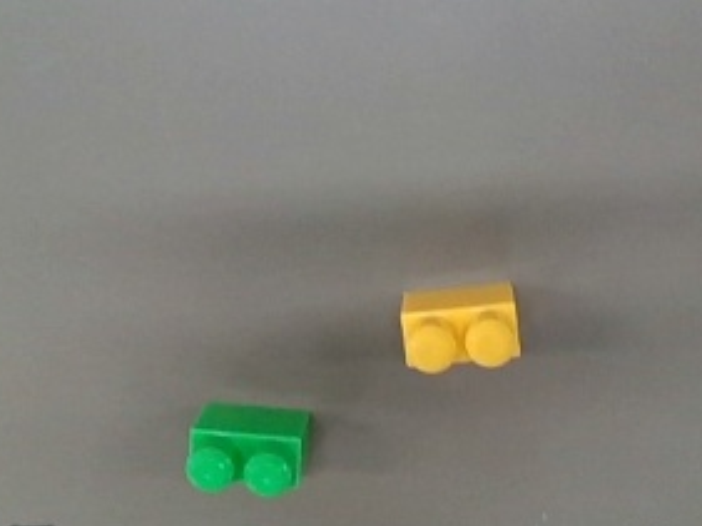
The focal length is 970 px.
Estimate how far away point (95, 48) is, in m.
0.523
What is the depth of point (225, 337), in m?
0.561
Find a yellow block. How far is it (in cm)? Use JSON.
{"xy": [456, 330], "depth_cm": 52.1}
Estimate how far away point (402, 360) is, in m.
0.562
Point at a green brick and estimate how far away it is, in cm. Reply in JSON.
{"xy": [247, 447], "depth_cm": 52.2}
